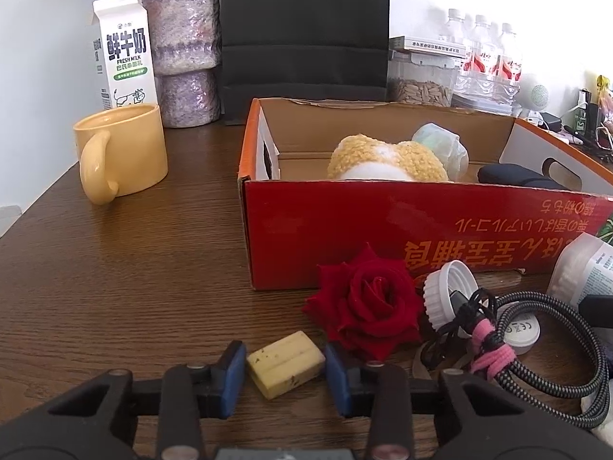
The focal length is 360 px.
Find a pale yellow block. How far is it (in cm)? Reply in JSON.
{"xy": [285, 364], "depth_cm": 15.4}
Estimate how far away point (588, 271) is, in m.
0.154
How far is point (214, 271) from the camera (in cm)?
23.0
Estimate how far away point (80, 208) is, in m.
0.314
